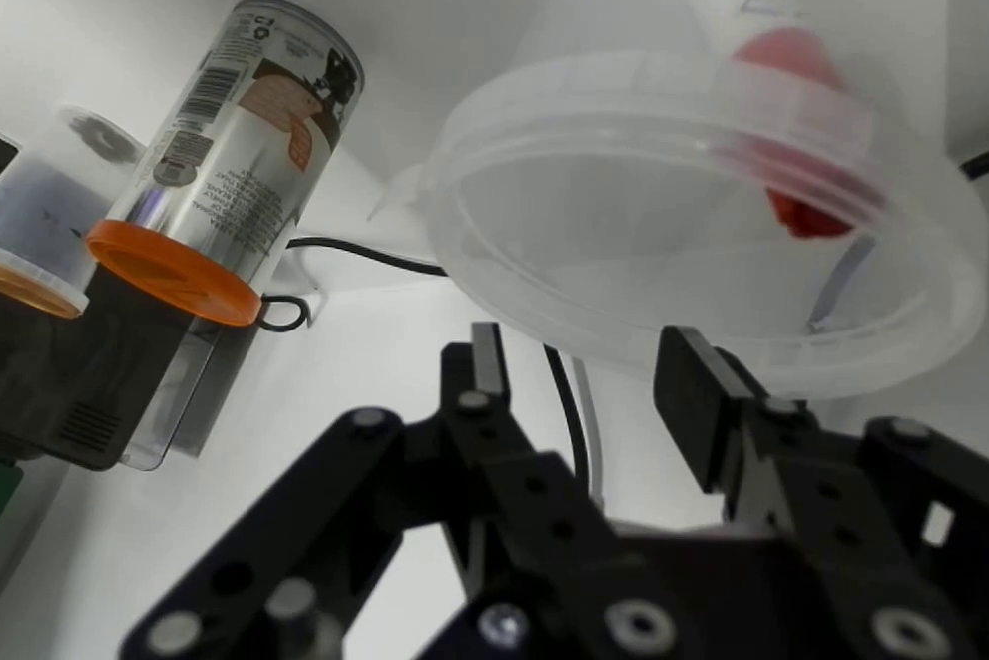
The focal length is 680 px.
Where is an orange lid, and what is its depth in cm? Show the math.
Position in the image: (150, 259)
Edge pixels: (90, 232), (258, 313)
Apparent span = √((258 − 90)² + (313 − 232)²) = 187 px
Physical span ≈ 7.5 cm
Distance = focal length × physical span / apparent span = 680 × 7.5 / 187 = 27.3 cm
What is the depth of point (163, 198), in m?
0.276
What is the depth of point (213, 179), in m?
0.280
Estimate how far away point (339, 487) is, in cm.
10.4
